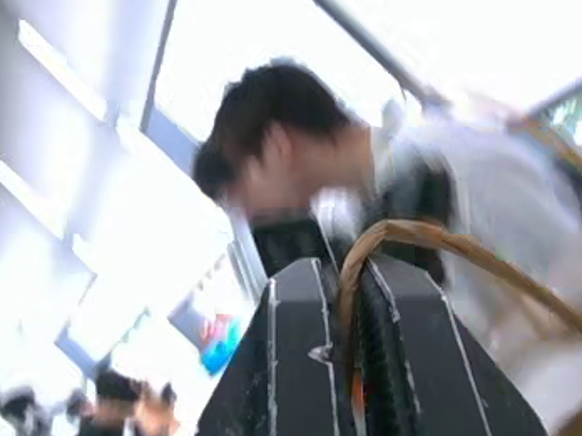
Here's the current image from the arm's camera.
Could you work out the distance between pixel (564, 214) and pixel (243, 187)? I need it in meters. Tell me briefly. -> A string stretched from pixel (564, 214) to pixel (243, 187) would measure 0.429m.
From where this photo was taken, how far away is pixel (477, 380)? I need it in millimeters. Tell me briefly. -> Pixel (477, 380) has a depth from the camera of 68mm.
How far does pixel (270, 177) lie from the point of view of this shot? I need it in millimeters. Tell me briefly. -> Pixel (270, 177) sits 901mm from the camera.
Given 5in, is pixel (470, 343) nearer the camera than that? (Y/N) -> Y
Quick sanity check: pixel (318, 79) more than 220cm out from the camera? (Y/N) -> N
